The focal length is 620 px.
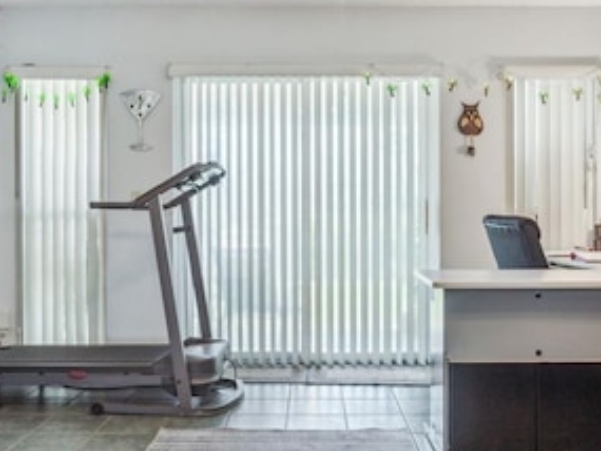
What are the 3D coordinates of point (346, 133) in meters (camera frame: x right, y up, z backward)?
(0.32, 0.64, -4.23)

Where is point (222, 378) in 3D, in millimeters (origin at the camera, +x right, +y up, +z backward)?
(-461, -898, -3793)

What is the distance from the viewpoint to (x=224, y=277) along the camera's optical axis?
14.1 ft

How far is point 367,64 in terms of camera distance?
4.21 meters

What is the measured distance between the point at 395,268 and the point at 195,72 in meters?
1.91

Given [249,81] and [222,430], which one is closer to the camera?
[222,430]

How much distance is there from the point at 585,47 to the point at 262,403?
319 cm

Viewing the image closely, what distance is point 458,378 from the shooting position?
2.71 metres

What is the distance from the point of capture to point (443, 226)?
4300mm

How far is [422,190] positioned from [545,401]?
1832 mm

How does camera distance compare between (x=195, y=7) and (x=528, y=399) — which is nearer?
(x=528, y=399)

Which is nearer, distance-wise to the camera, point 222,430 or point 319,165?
point 222,430

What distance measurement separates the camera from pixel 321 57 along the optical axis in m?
4.21

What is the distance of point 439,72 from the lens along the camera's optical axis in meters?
4.19

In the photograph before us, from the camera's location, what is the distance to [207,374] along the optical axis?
139 inches

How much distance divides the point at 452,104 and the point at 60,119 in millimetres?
2697

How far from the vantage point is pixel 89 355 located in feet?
12.3

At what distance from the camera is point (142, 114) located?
4.23m

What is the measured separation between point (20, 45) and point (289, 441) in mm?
3202

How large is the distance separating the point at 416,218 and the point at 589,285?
1784 millimetres

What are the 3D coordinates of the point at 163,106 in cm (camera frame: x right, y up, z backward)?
(-94, 83, -425)
